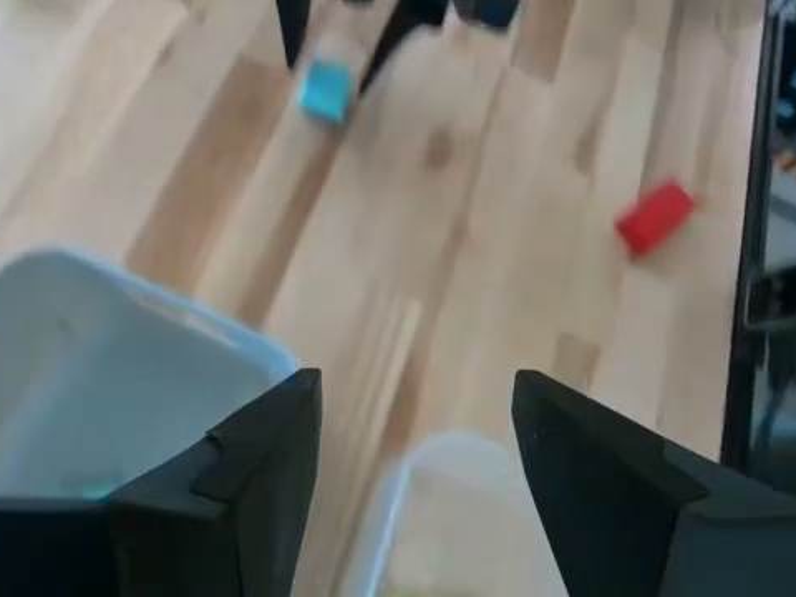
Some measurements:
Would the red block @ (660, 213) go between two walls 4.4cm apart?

Yes.

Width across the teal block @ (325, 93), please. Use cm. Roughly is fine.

About 3cm.

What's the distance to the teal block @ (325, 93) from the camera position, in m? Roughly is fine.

About 0.35m.

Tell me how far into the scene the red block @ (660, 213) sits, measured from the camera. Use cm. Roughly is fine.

The depth is 38cm.

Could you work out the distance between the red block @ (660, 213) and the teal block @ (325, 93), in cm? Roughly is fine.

Somewhere around 25cm.

